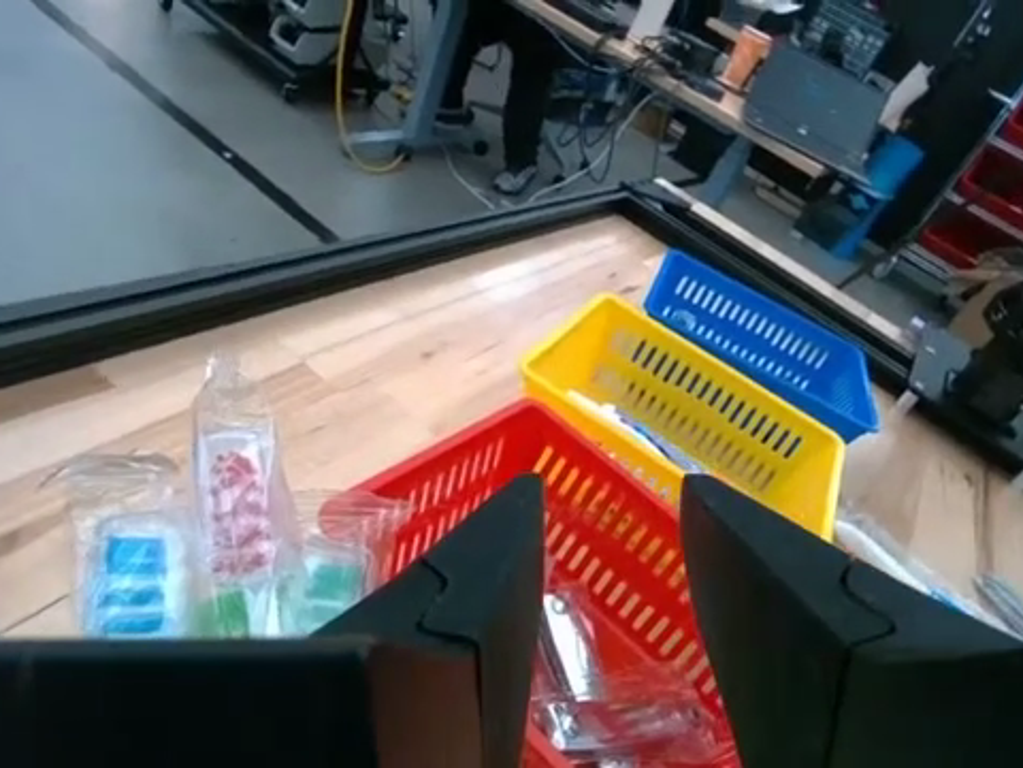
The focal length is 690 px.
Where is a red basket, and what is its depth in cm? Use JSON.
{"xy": [612, 536], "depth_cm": 27.6}
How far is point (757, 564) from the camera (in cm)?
7.5
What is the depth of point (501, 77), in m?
3.06
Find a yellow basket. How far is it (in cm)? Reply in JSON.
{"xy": [616, 361], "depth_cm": 39.5}
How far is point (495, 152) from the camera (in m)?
3.11
